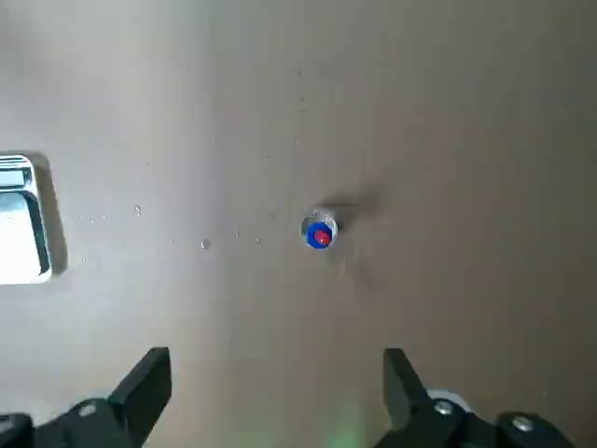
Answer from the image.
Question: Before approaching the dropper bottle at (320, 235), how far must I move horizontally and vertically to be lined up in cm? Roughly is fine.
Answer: 3 to the right, 0 up

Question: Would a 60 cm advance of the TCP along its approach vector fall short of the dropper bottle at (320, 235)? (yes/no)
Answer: No.

